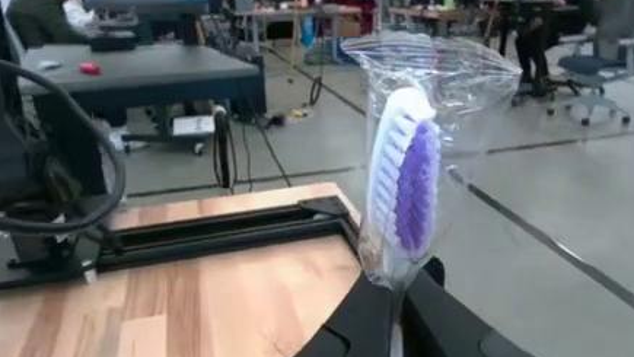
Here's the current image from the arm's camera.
The distance from the camera to pixel (486, 351) comes out to 6.3 cm.
From the look of it, pixel (179, 124) is 349.0 cm from the camera.
From the lens, the wrapped purple toothbrush at pixel (402, 191) is about 8.7 cm away.
The depth of pixel (261, 210) is 67.9 cm.
The distance from the camera to pixel (13, 270) comes out to 54.7 cm.
